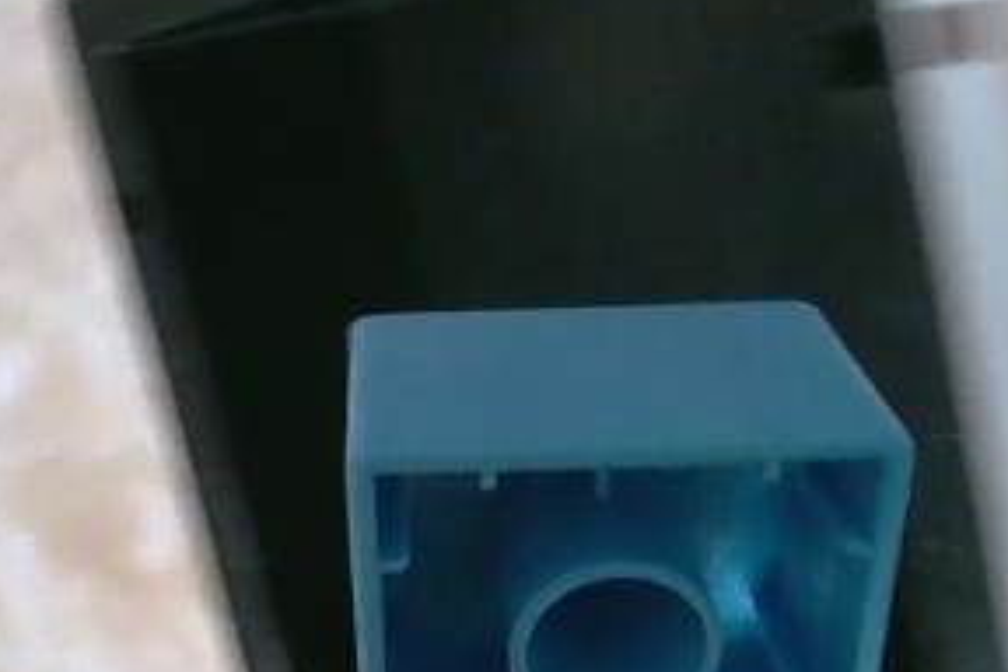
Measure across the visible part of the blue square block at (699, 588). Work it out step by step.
True size ≈ 3.6 cm
Endpoints: (352, 534), (888, 618)
Size in the image = sqrt((888 - 352)^2 + (618 - 534)^2) = 543 px
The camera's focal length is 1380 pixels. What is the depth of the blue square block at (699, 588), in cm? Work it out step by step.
Distance from the camera = focal length * true size / size in the image = 1380 * 3.6 / 543 = 9.1 cm
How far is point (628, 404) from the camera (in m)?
0.091
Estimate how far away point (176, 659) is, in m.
0.350
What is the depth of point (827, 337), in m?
0.099
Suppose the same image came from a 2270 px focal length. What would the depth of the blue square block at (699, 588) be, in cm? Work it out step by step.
Distance from the camera = focal length * true size / size in the image = 2270 * 3.6 / 543 = 15.0 cm
